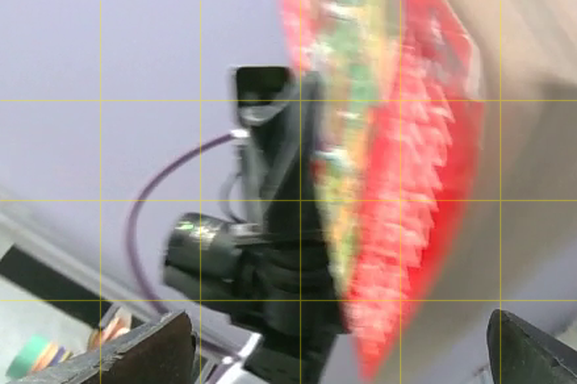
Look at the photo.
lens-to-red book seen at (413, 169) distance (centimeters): 11.5
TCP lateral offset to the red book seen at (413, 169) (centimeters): 1.8 to the right
